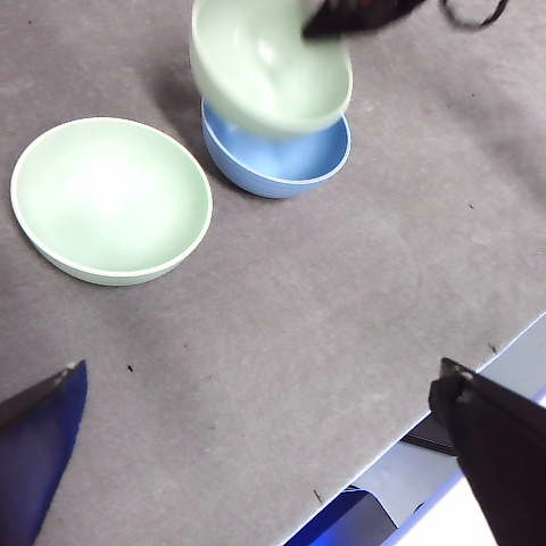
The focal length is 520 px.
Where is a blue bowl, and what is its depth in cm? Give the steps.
Position in the image: (248, 152)
Edge pixels: (205, 146), (345, 160)
Apparent size = √((345 − 205)² + (160 − 146)²) = 141 px
Physical size ≈ 12.1 cm
Distance from the camera = focal length × physical size / apparent size = 520 × 12.1 / 141 = 44.6 cm
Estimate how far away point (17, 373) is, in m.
0.344
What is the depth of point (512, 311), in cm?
50.2
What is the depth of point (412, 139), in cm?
58.1
